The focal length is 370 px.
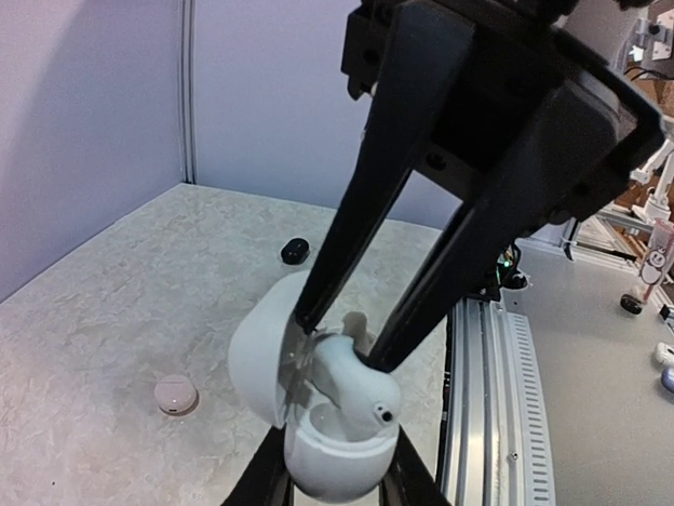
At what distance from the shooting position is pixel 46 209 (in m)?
0.540

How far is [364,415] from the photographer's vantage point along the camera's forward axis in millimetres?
67

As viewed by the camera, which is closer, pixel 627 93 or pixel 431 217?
pixel 627 93

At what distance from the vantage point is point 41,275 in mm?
524

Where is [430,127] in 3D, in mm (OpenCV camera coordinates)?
(20, -26, 72)

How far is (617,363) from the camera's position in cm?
46.5

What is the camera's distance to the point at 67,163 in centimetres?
56.6

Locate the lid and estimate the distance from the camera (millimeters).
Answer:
(256, 353), 67 millimeters

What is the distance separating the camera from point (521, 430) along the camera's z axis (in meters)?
0.371

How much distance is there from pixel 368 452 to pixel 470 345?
0.485 metres

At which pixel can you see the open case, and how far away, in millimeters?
(332, 465), 62 millimeters

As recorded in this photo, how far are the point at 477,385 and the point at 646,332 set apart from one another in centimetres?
43.5

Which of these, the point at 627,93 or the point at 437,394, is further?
the point at 437,394

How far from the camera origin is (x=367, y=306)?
22.11 inches

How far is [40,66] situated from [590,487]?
1.013 metres

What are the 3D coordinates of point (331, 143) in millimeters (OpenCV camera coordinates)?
(-14, -260, 848)

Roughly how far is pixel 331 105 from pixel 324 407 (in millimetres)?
822

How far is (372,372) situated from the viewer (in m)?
0.077

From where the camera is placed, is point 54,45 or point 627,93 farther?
point 54,45
